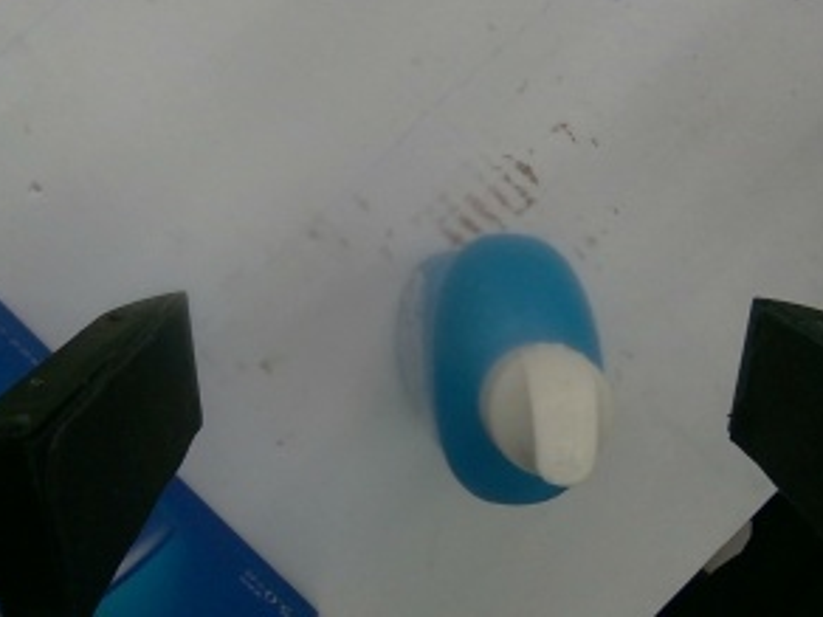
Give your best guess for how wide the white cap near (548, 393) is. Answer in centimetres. 2.9 cm.
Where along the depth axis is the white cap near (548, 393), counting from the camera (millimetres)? 148 mm.
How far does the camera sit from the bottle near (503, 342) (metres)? 0.165 m.
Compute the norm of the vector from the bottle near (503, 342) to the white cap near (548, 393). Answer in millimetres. 22 mm.
